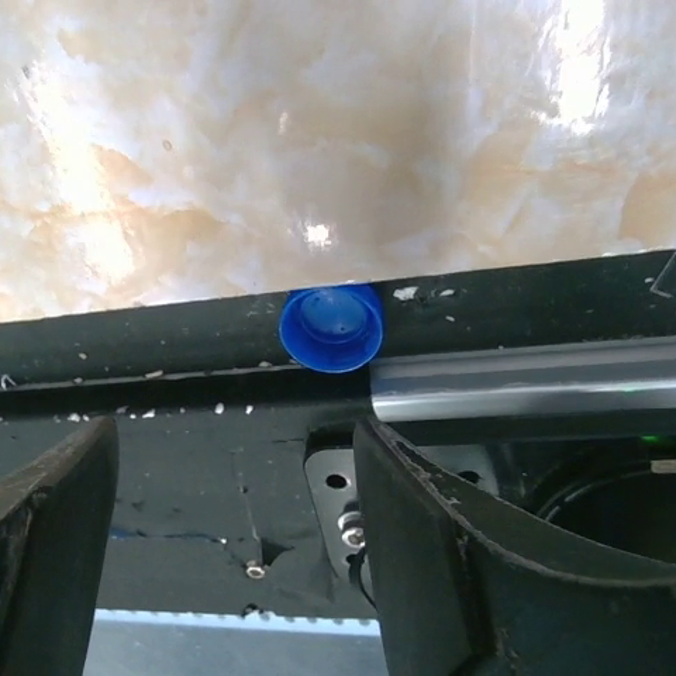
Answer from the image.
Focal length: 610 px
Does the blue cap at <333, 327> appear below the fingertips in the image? no
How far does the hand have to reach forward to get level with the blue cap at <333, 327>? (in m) around 0.044 m
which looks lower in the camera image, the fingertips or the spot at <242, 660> the spot at <242, 660>
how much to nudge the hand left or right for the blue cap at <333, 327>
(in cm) right by 2.9 cm
